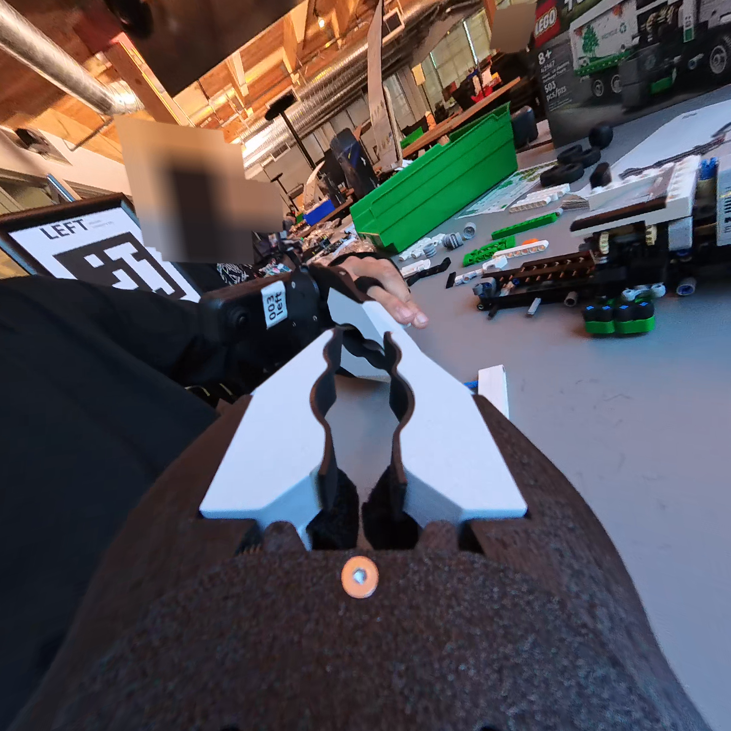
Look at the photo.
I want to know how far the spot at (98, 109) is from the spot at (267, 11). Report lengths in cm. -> 197.2
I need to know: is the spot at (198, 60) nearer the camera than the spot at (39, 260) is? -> No
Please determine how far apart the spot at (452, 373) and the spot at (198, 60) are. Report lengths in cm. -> 470.6
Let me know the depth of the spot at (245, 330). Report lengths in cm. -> 26.1
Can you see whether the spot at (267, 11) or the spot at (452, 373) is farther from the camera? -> spot at (267, 11)
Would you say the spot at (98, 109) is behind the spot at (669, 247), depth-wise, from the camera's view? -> Yes
